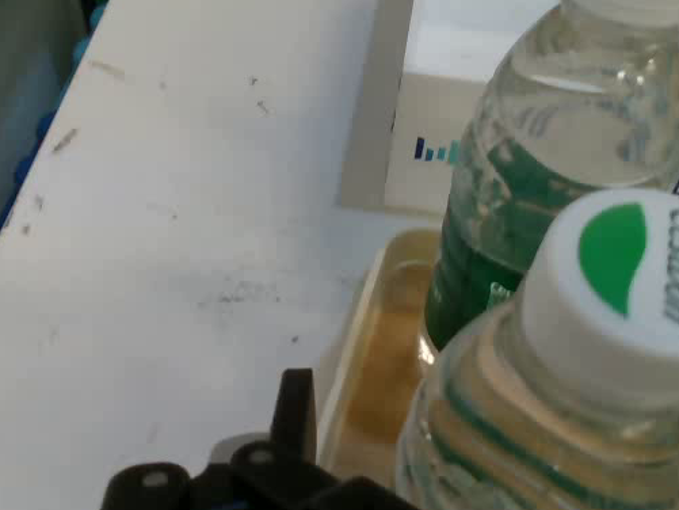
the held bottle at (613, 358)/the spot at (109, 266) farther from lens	The spot at (109, 266).
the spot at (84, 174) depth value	389 mm.
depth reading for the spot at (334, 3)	479 mm.
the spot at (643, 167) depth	207 mm.
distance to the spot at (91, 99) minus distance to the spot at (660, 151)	213 mm.
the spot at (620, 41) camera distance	188 mm.
